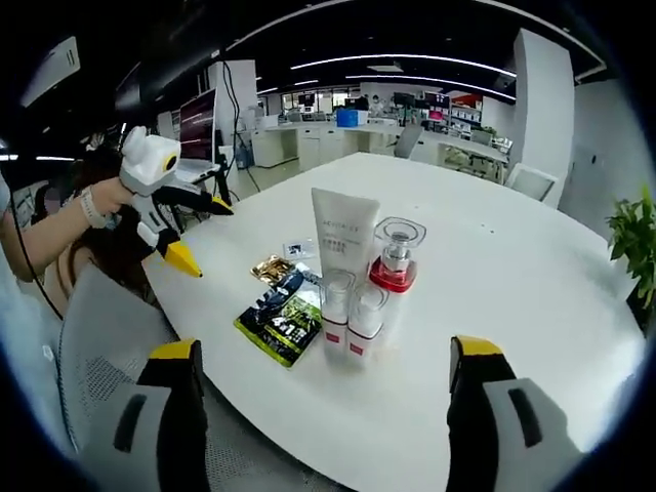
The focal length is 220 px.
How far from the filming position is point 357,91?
4626mm

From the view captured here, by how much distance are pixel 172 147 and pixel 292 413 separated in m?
0.337

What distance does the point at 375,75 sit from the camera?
13.987ft

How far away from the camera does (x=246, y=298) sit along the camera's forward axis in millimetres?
321

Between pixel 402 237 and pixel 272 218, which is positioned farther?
pixel 272 218

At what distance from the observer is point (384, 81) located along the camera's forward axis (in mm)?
4367

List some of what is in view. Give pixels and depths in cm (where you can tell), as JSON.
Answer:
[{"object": "red-collared jar", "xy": [395, 256], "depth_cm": 16.6}, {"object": "white table", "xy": [533, 278]}, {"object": "white tube", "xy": [343, 234], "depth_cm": 17.8}]

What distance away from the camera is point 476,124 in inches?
143.76

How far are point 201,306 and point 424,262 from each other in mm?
400

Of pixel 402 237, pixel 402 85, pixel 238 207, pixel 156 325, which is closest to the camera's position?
pixel 402 237

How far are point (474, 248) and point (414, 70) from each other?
5.884m

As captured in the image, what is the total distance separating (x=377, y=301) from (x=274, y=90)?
6.236m

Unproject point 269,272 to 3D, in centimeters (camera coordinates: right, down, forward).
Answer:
(-10.2, 4.8, 37.1)

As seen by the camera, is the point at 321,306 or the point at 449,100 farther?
the point at 449,100

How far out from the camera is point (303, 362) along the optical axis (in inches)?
9.16

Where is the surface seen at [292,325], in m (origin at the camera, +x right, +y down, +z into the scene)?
(-0.046, 0.109, 0.276)

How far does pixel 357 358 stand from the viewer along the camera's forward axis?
20.4cm

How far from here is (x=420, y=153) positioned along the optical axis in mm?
1966
